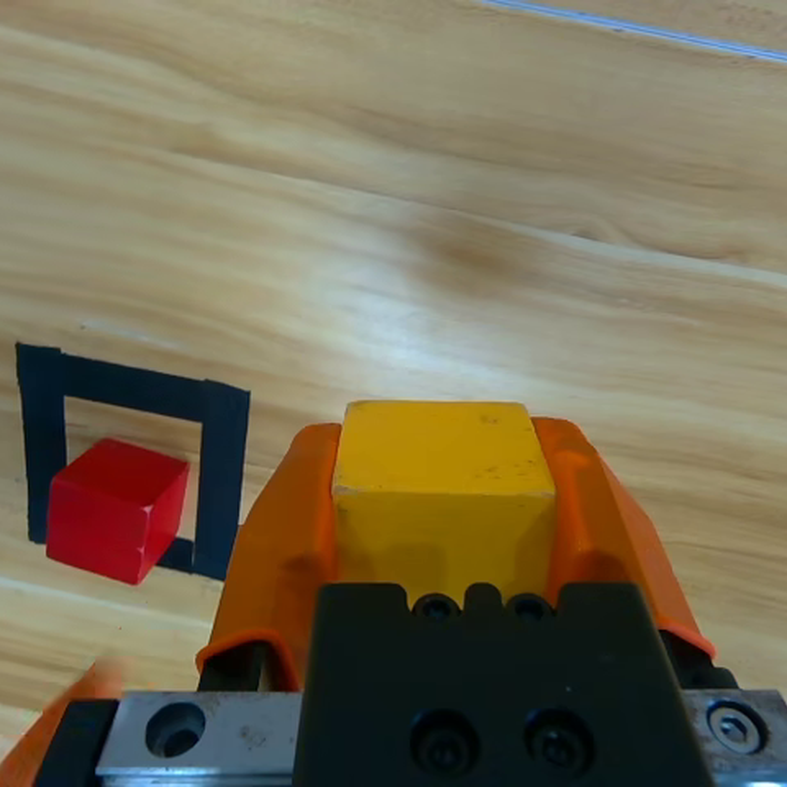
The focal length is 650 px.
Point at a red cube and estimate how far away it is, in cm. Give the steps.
Position in the image: (117, 500)
Edges: (51, 490), (177, 527)
Apparent size = sqrt((177 - 51)^2 + (527 - 490)^2) = 131 px
Physical size ≈ 5.5 cm
Depth = focal length * physical size / apparent size = 650 * 5.5 / 131 = 27.3 cm
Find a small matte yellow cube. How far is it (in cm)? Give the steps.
Position in the image: (445, 491)
Edges: (335, 502), (553, 502)
Apparent size = 553 - 335 = 218 px
Physical size ≈ 3.9 cm
Depth = focal length * physical size / apparent size = 650 * 3.9 / 218 = 11.6 cm
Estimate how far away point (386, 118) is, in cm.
22.3
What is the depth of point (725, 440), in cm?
25.7
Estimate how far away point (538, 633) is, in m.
0.076
